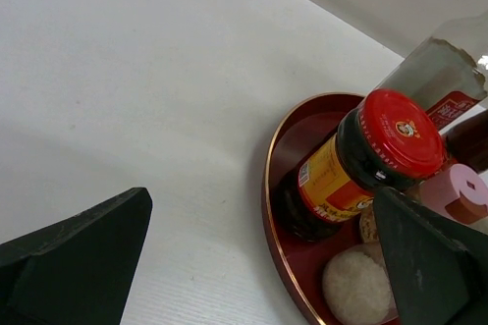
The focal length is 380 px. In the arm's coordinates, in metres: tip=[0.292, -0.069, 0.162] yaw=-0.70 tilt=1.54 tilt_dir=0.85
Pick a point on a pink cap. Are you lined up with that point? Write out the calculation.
Pink cap: pixel (455, 192)
Going straight down, the gripper lands at: (155, 299)
Error right in the picture ≈ 0.183 m
Error up in the picture ≈ 0.073 m
Picture right, in the arm's axes = (cos(yaw), sin(yaw)) = (cos(-0.70), sin(-0.70)) = (0.765, -0.644)
Picture up, in the arm's axes = (-sin(yaw), cos(yaw)) = (0.644, 0.765)
Move = error right · picture right + error up · picture up = 0.183 · (0.765, -0.644) + 0.073 · (0.644, 0.765) = (0.187, -0.062) m
New position = tip + move = (0.292, -0.069) + (0.187, -0.062) = (0.479, -0.131) m
Distance to move = √(0.187² + (-0.062)²) = 0.197 m
Lined up (within 0.02 m)? 0.197 ≥ 0.02, so no
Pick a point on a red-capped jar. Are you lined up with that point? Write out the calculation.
Red-capped jar: pixel (385, 143)
Going straight down, the gripper lands at: (155, 299)
Error right in the picture ≈ 0.090 m
Error up in the picture ≈ 0.068 m
Picture right, in the arm's axes = (cos(yaw), sin(yaw)) = (cos(-0.70), sin(-0.70)) = (0.765, -0.644)
Picture up, in the arm's axes = (-sin(yaw), cos(yaw)) = (0.644, 0.765)
Move = error right · picture right + error up · picture up = 0.090 · (0.765, -0.644) + 0.068 · (0.644, 0.765) = (0.113, -0.006) m
New position = tip + move = (0.292, -0.069) + (0.113, -0.006) = (0.405, -0.075) m
Distance to move = √(0.113² + (-0.006)²) = 0.113 m
Lined up (within 0.02 m)? 0.113 ≥ 0.02, so no
